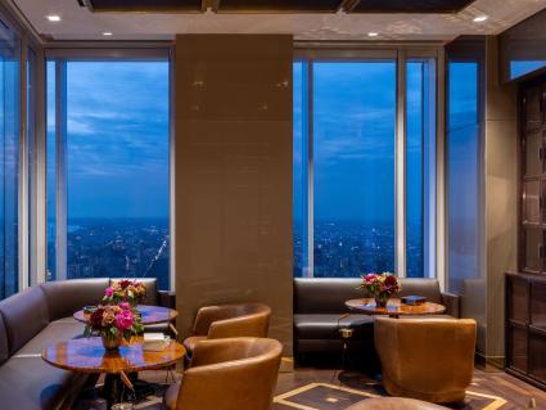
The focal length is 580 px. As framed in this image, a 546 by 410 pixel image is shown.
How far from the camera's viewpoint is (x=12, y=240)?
553 centimetres

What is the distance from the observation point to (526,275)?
5958 mm

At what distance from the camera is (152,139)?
6758 mm

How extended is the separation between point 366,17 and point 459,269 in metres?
2.95

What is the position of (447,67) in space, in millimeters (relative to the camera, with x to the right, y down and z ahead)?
(1950, -1564, 7059)

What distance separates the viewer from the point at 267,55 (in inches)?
242

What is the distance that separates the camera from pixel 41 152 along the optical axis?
6439 mm

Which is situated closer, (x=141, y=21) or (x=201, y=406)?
(x=201, y=406)

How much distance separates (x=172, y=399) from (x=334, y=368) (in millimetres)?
3068

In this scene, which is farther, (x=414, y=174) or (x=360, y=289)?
(x=414, y=174)

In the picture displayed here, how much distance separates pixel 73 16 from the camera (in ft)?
17.9

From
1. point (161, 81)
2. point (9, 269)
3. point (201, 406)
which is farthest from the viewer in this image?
point (161, 81)

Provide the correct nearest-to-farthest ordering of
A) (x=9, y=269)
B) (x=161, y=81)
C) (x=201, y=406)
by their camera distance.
(x=201, y=406) < (x=9, y=269) < (x=161, y=81)

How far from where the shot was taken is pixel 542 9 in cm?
567

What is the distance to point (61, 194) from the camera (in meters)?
6.54

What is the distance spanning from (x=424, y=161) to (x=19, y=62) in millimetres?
4707

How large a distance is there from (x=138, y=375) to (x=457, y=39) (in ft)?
16.3

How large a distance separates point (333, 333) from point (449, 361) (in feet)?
4.83

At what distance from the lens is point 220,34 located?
6064 mm

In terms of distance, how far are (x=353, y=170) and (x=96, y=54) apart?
331 cm

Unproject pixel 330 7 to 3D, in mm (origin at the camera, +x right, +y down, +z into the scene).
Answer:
(469, -1730, 5284)

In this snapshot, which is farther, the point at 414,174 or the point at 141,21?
the point at 414,174

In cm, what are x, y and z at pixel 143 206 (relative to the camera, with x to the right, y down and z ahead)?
(-157, 2, 674)
